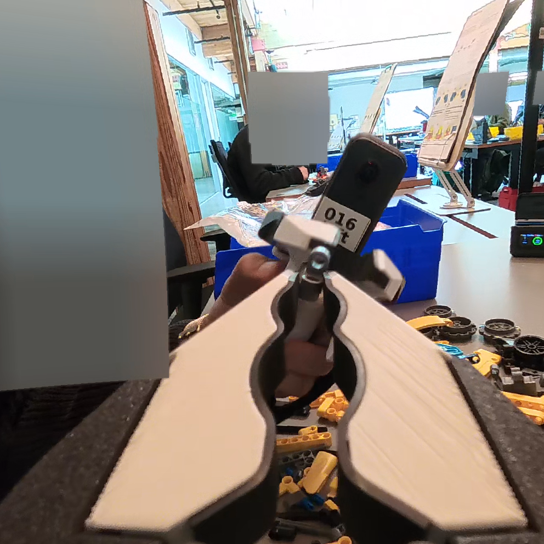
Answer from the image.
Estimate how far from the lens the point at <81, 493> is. ~6.8 centimetres
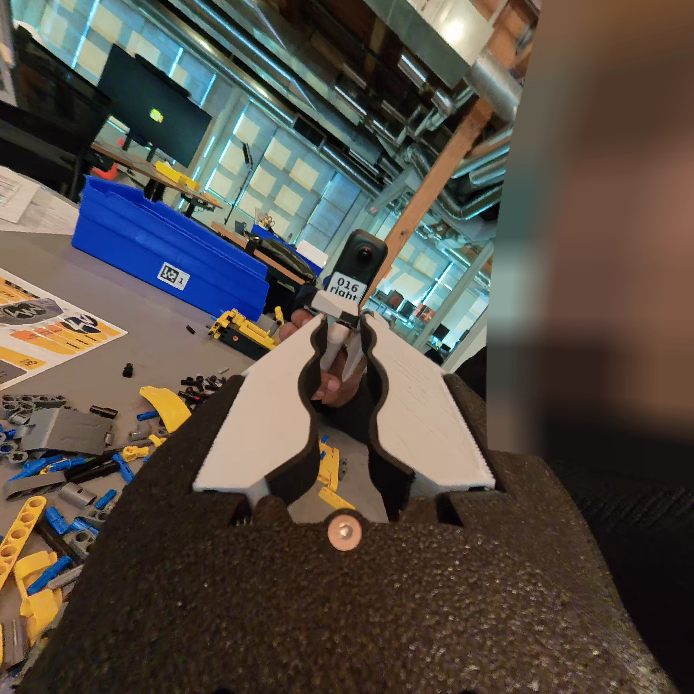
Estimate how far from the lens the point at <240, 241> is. ~165.8 centimetres
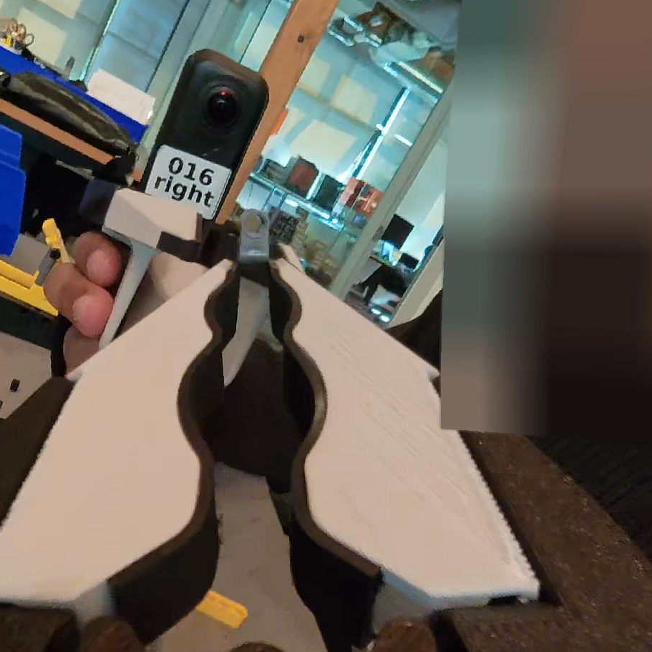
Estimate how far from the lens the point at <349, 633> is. ~7.6 centimetres
